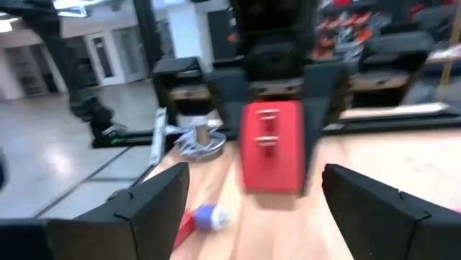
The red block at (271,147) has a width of 1.2 in.
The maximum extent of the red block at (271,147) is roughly 1.7 in.
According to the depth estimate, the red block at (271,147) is 4.3 in from the camera.
